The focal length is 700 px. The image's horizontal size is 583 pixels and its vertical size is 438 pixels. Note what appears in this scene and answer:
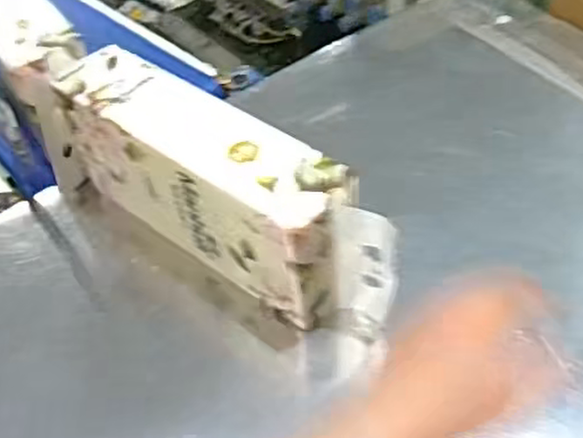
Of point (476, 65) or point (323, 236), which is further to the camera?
point (476, 65)

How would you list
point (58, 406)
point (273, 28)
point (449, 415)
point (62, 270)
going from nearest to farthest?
point (449, 415), point (58, 406), point (62, 270), point (273, 28)

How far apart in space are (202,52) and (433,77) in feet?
3.656

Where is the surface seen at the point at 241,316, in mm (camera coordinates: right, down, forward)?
(-54, 106, 756)

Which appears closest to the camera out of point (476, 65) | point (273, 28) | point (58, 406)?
point (58, 406)

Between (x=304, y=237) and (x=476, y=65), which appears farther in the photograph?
(x=476, y=65)

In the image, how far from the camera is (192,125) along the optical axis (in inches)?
26.51

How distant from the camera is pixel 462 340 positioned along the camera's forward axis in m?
0.374

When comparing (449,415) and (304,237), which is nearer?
(449,415)

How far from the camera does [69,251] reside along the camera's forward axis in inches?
30.49

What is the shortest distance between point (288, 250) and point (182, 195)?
135 millimetres

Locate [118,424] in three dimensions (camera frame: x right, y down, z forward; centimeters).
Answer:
(-16.2, 19.2, 64.4)

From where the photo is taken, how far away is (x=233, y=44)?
2.113 m

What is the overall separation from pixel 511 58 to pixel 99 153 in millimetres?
556

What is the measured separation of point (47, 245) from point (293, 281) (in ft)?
1.037

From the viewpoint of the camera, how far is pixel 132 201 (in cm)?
76.8

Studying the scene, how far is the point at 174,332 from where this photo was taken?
686mm

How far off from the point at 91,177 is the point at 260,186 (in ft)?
0.907

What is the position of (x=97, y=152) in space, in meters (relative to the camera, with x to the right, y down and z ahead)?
(-0.214, -0.073, 0.763)

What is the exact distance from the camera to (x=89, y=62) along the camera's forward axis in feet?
2.463

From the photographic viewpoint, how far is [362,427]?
35.6cm

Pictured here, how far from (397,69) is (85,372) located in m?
0.599

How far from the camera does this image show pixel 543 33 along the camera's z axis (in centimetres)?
98.9
